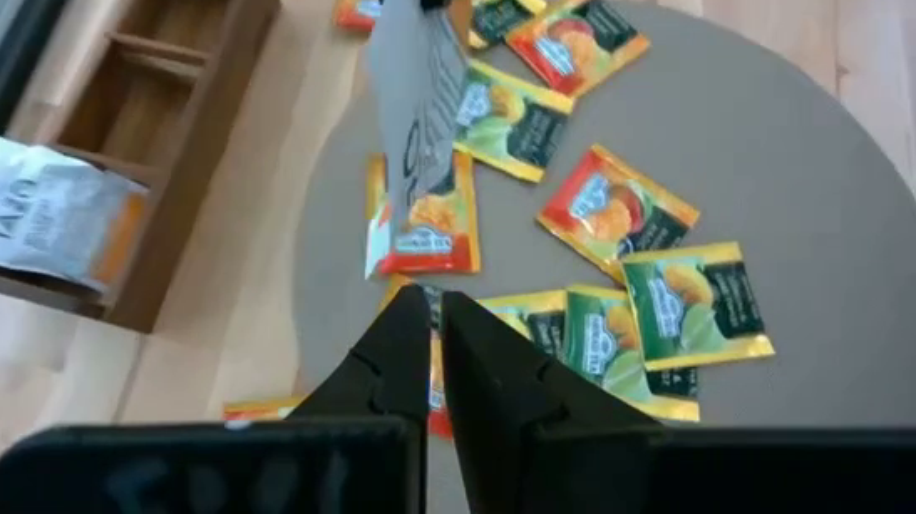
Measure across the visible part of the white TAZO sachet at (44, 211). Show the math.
Physical span ≈ 6.3 cm
Edges: (24, 270), (64, 156)
Span in pixels = √((64 − 24)² + (270 − 156)²) = 121 px
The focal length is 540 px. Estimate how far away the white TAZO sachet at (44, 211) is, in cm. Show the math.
Depth = focal length × physical span ÷ span in pixels = 540 × 6.3 ÷ 121 = 28.1 cm
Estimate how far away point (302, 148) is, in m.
0.348
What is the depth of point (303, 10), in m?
0.383
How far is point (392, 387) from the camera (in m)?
0.067
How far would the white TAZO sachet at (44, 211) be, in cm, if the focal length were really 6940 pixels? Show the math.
Depth = focal length × physical span ÷ span in pixels = 6940 × 6.3 ÷ 121 = 361.3 cm
